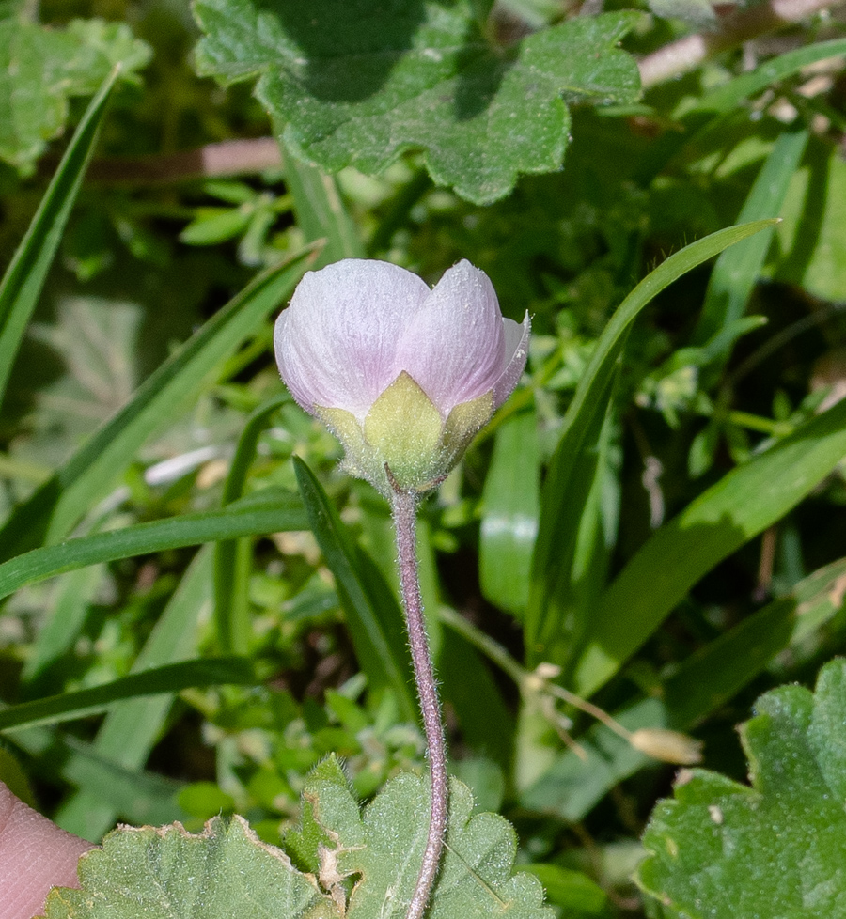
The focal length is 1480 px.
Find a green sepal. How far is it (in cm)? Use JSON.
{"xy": [406, 436], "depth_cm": 10.8}
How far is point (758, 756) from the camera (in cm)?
12.5
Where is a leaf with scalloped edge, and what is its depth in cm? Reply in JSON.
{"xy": [320, 847], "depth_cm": 11.4}
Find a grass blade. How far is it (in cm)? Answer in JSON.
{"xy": [590, 427], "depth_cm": 12.7}
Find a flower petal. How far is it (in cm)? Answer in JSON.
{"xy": [345, 334], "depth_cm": 10.8}
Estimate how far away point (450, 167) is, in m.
0.129
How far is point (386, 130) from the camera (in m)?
0.134
